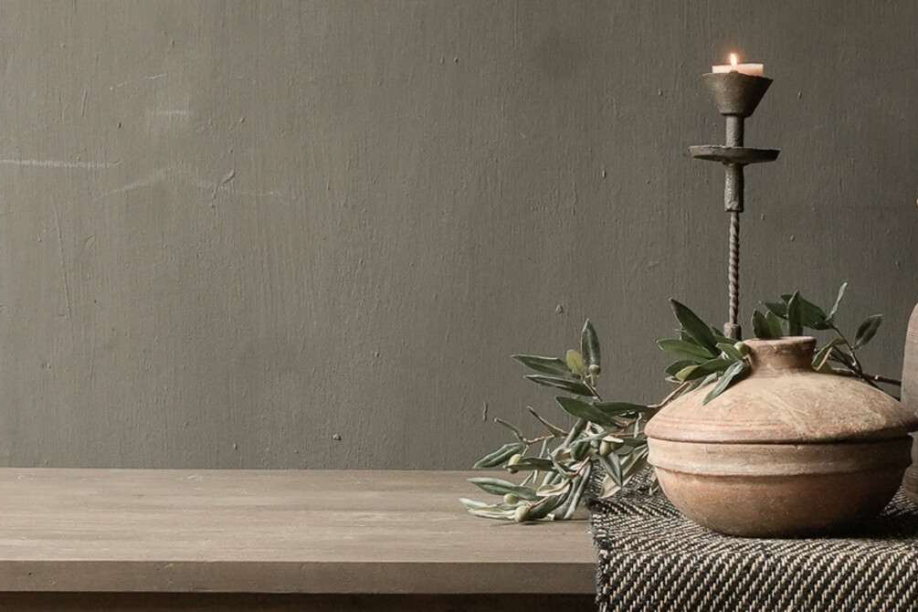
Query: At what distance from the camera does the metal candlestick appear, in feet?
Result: 6.2 feet
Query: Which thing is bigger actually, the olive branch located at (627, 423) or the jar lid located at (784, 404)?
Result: the olive branch
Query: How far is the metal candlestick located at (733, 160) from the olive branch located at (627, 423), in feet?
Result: 0.8 feet
